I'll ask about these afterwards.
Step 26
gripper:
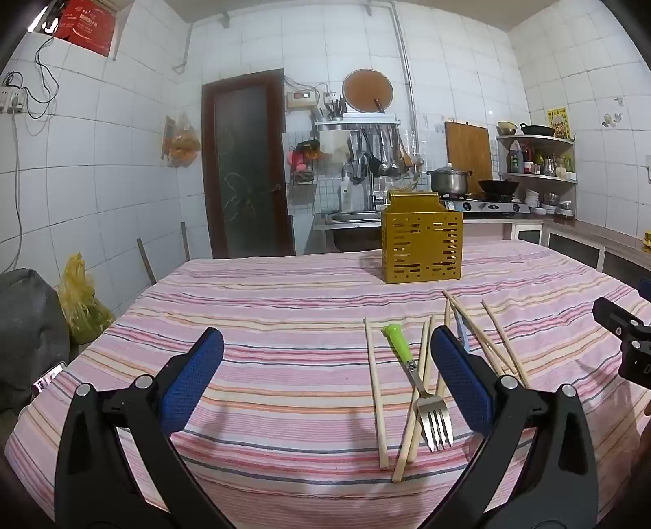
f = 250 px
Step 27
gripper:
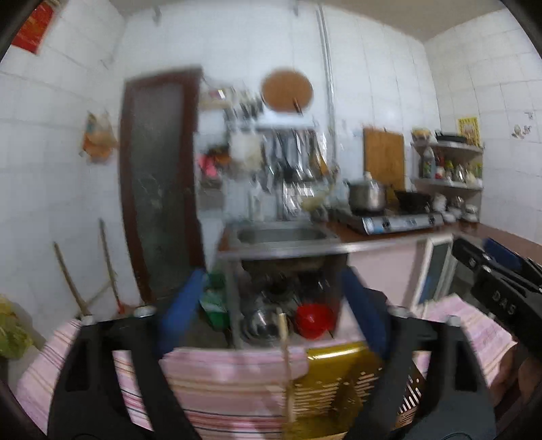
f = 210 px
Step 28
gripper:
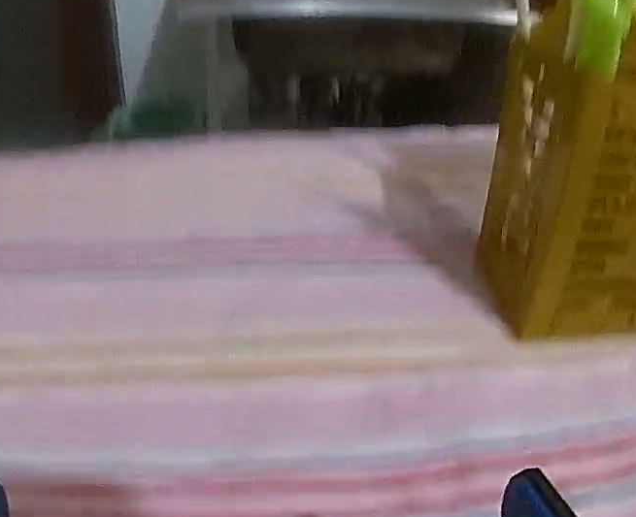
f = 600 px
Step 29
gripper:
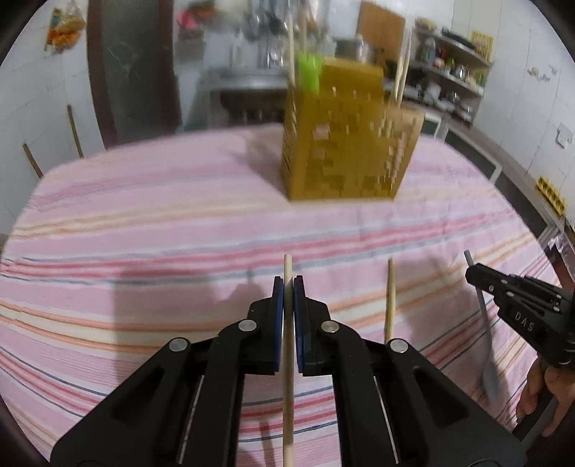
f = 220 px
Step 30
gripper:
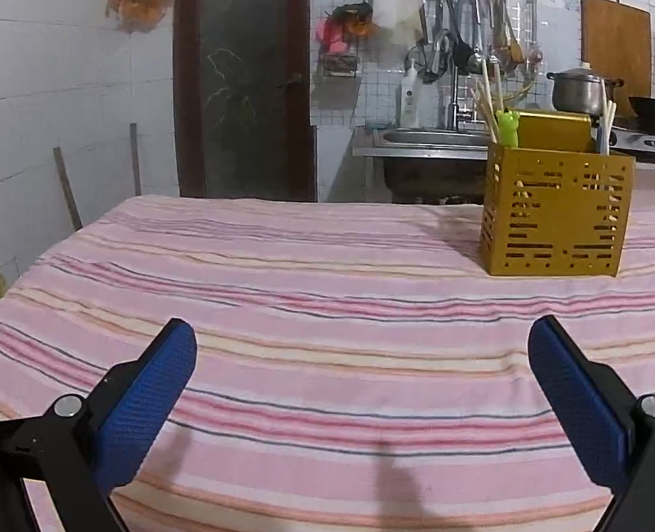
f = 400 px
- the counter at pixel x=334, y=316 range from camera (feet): 1
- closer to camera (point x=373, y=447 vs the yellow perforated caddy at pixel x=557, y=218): point x=373, y=447
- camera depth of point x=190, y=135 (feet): 6
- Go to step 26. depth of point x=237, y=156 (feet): 5
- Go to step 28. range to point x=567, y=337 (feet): 1
